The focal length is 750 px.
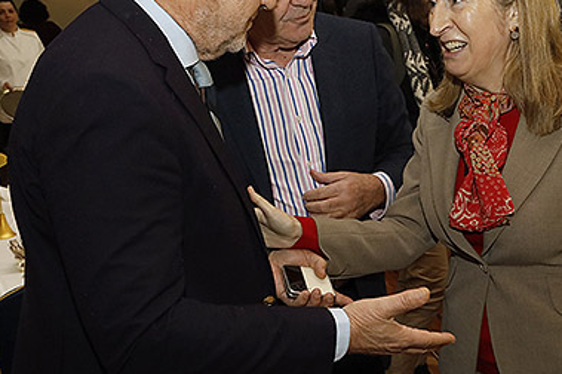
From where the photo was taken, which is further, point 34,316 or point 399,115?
point 399,115

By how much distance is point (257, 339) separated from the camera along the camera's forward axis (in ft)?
3.77

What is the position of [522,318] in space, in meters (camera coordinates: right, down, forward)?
(0.51, 0.28, 1.58)

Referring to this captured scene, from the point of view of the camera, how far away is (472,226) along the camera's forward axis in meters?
1.59

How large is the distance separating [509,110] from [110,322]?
987mm

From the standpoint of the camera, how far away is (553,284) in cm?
155

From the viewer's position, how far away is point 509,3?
1.54 metres

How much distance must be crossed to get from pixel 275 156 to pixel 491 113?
0.62m

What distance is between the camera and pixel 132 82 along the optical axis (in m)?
1.06

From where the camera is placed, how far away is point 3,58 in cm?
732

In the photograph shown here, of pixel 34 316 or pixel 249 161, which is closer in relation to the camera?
pixel 34 316

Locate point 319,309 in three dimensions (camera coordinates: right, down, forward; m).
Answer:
(0.06, 0.20, 1.25)

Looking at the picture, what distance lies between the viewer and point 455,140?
1.67 m

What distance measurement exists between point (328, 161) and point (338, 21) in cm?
41

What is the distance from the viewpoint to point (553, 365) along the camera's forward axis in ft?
5.13

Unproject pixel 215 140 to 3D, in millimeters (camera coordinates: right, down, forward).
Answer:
(-104, -75, 1205)

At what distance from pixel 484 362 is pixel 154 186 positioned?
0.98 meters

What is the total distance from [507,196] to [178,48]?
756mm

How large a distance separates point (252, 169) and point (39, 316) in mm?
823

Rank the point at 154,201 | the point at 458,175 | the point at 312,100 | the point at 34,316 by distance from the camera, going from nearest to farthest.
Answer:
1. the point at 154,201
2. the point at 34,316
3. the point at 458,175
4. the point at 312,100

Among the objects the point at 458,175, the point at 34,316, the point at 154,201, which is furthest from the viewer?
the point at 458,175

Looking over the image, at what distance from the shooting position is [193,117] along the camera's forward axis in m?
1.17

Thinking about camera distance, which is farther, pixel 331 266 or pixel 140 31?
pixel 331 266
